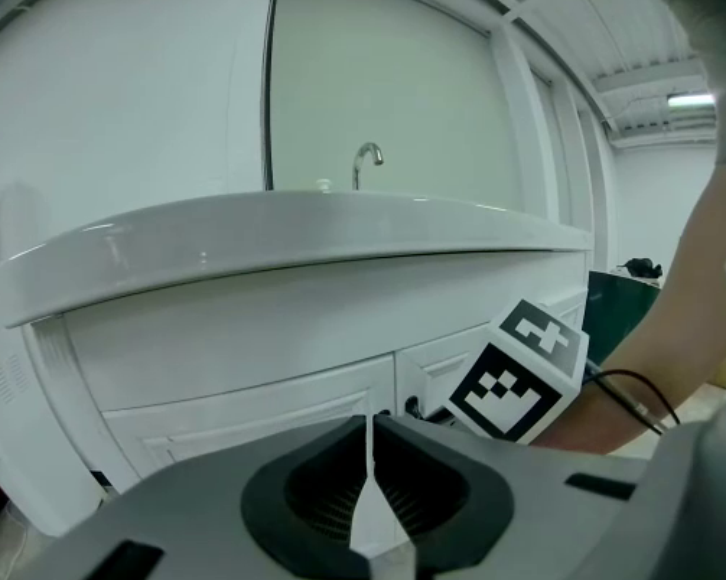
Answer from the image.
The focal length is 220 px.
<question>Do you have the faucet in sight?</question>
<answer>Yes</answer>
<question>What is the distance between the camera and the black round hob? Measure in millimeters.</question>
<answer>There isn't a black round hob in this view.</answer>
